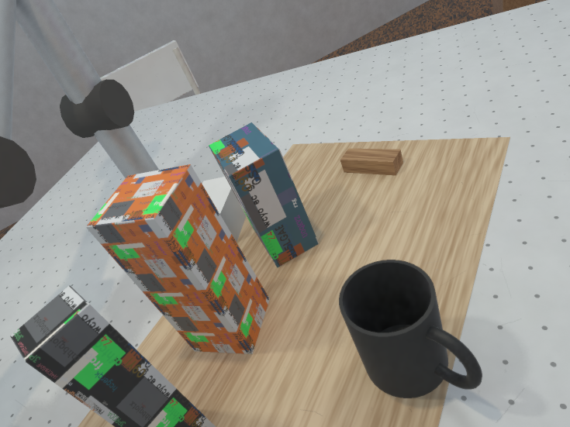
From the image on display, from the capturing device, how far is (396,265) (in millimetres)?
337

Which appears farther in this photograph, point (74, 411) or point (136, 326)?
point (136, 326)

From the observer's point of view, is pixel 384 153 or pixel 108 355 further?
pixel 384 153

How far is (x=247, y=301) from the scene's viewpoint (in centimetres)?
42.9

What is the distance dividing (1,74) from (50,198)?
565mm

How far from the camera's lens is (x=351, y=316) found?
345 millimetres

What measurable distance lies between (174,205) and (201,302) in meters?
0.10

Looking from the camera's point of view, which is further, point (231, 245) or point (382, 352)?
point (231, 245)

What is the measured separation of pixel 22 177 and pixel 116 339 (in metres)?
0.27

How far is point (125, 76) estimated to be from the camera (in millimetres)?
1875

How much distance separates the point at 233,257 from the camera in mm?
413

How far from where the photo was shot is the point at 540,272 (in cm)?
39.0

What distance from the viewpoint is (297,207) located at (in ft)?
1.58

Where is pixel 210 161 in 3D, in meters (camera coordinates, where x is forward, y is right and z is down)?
(0.810, -0.148, -0.103)

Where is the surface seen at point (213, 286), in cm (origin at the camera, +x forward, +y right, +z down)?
(37.6, -6.6, 6.7)

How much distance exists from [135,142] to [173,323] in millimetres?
371

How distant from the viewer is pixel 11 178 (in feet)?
1.41
